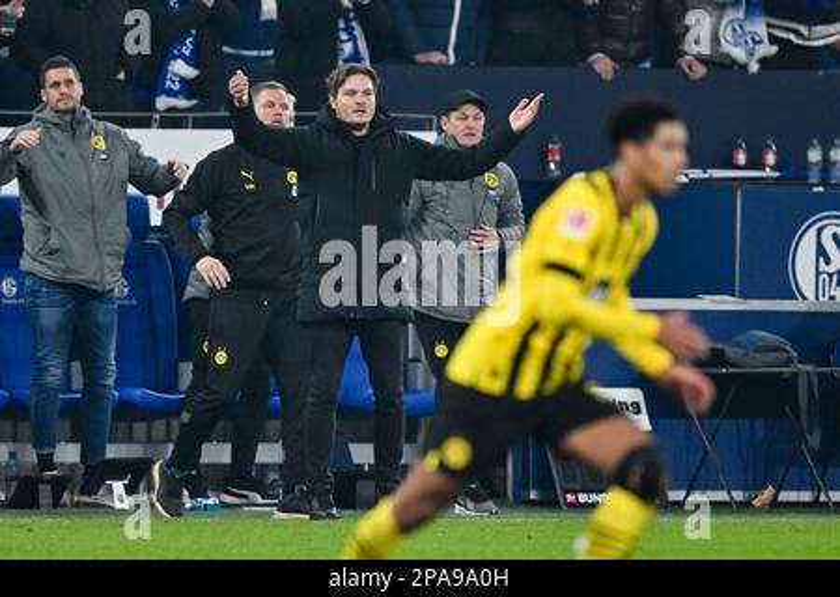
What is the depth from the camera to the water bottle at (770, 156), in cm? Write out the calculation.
Edges: (769, 137), (769, 172)
Real size across the view ≈ 25.6 cm
Size in the image = 172 - 137 = 35 px
Focal length ≈ 2620 px
Distance from the camera = focal length · real size / size in the image = 2620 · 25.6 / 35 = 1916.3 cm
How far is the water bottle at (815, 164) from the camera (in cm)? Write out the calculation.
Edges: (814, 138), (814, 184)
Real size across the view ≈ 34.1 cm
Size in the image = 184 - 138 = 46 px
Distance from the camera = focal length · real size / size in the image = 2620 · 34.1 / 46 = 1942.2 cm
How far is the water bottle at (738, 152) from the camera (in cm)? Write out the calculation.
Edges: (739, 137), (739, 168)
Real size across the view ≈ 22.8 cm
Size in the image = 168 - 137 = 31 px
Distance from the camera = focal length · real size / size in the image = 2620 · 22.8 / 31 = 1927.0 cm
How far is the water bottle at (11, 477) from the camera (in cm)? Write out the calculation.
Edges: (9, 450), (9, 502)
Real size across the view ≈ 32.3 cm
Size in the image = 502 - 450 = 52 px
Distance from the camera = focal length · real size / size in the image = 2620 · 32.3 / 52 = 1627.4 cm
